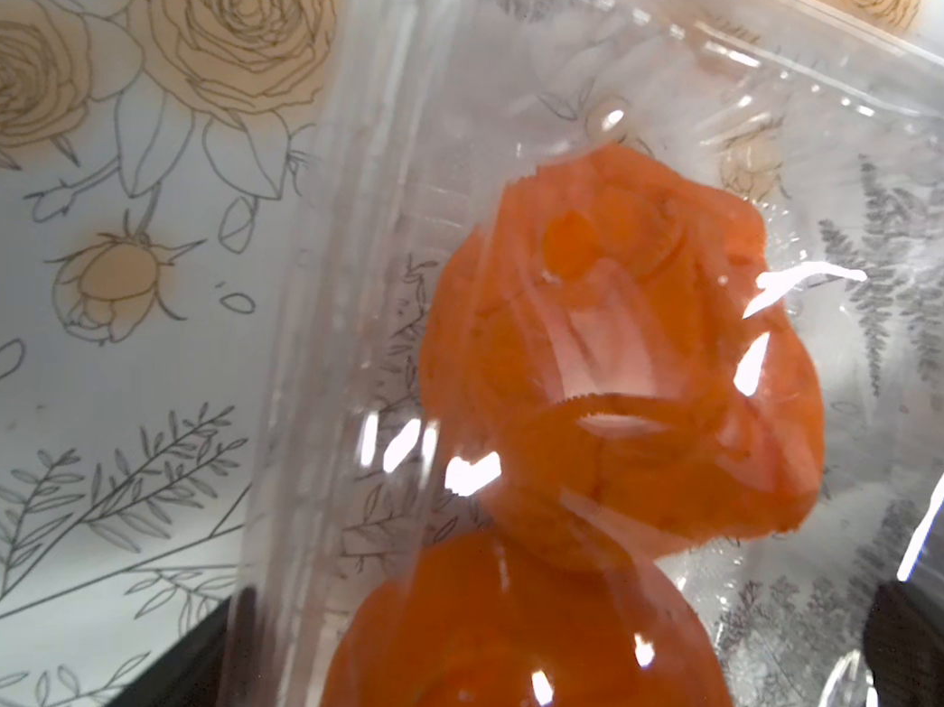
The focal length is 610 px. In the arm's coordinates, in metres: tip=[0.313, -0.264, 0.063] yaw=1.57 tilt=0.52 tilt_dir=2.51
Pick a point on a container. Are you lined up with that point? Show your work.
Container: pixel (552, 49)
Where the gripper would land: (500, 490)
Gap right in the picture ~ 0.012 m
Gap up in the picture ~ 0.093 m
Picture right, in the arm's axes = (cos(yaw), sin(yaw)) = (cos(1.57), sin(1.57)) = (0.001, 1.000)
Picture up, in the arm's axes = (-sin(yaw), cos(yaw)) = (-1.000, 0.001)
Move = gap right * picture right + gap up * picture up = 0.012 * (0.001, 1.000) + 0.093 * (-1.000, 0.001) = (-0.093, 0.012) m
New position = tip + move = (0.313, -0.264) + (-0.093, 0.012) = (0.220, -0.252) m
Length of the move = sqrt((-0.093)**2 + 0.012**2) = 0.094 m
Lined up (within 0.02 m)? 0.094 >= 0.02, so no
